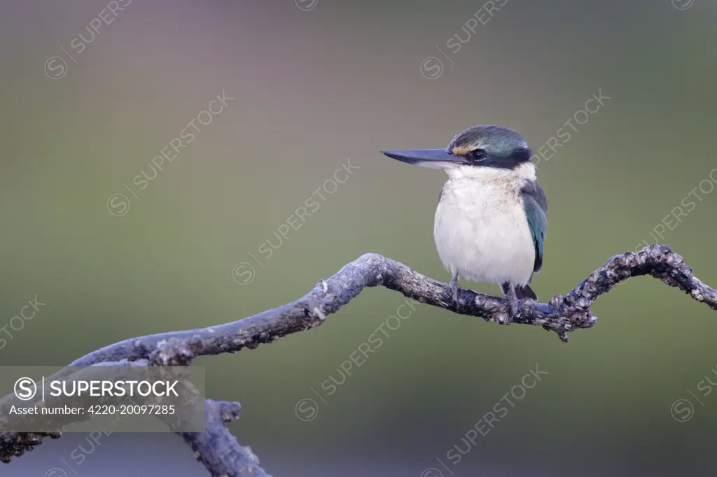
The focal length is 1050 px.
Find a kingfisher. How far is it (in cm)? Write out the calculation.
Location: (486, 210)
Opposite edges: (467, 129), (512, 319)
Apparent size = √((512 − 467)² + (319 − 129)²) = 195 px
Real size ≈ 10.8 cm
Distance from the camera = focal length × real size ÷ apparent size = 1050 × 10.8 ÷ 195 = 58.2 cm
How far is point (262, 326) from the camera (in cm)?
39.5
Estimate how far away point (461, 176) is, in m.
0.58
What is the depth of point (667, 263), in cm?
42.8
